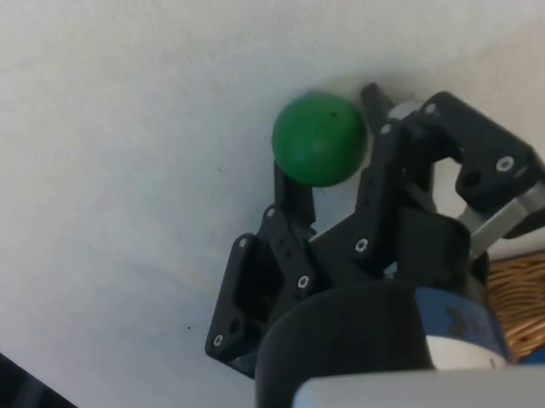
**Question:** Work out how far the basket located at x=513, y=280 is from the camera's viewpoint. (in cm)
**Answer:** roughly 28.6 centimeters

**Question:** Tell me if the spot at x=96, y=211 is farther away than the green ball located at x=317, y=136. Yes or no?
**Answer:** yes

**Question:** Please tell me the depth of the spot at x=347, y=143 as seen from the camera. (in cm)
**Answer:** roughly 22.1 centimeters

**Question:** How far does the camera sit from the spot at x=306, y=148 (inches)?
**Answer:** roughly 8.7 inches

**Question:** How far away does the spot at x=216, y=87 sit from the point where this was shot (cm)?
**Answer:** roughly 25.0 centimeters

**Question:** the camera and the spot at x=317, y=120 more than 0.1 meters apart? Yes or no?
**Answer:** yes

